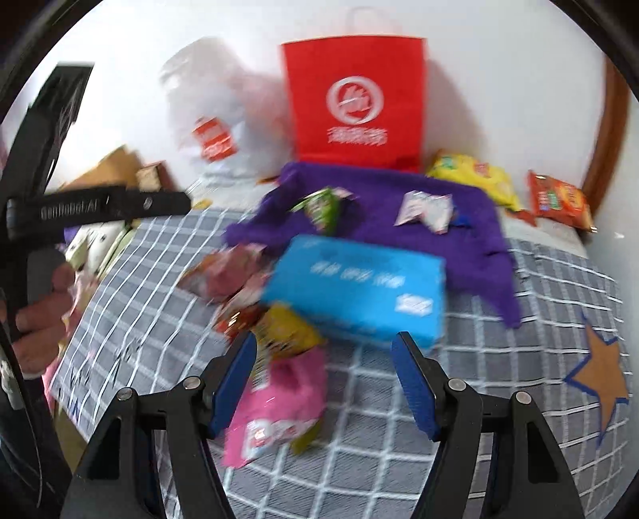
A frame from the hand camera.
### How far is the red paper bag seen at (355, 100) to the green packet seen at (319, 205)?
19.9cm

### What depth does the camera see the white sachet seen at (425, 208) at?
31.7cm

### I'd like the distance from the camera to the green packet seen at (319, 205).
30.6cm

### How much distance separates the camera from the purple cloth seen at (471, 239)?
29.9cm

